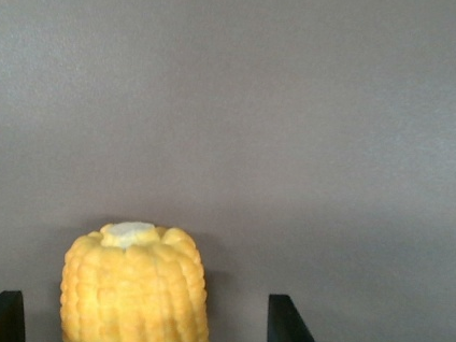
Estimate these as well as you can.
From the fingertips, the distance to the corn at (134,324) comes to 0.035 m.
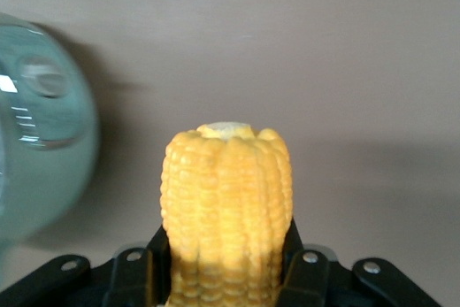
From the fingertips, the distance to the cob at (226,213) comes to 0.054 m.
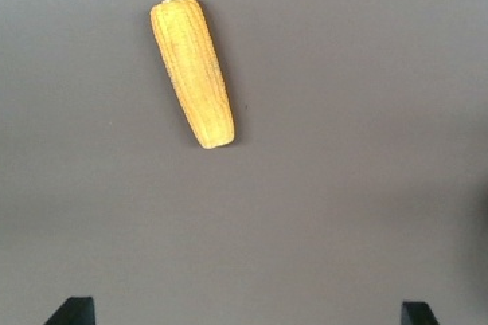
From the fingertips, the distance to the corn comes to 0.368 m.
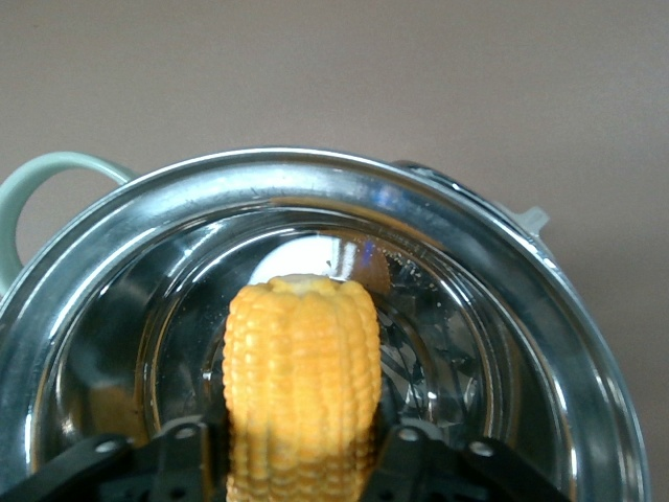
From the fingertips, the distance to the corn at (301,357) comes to 0.049 m.
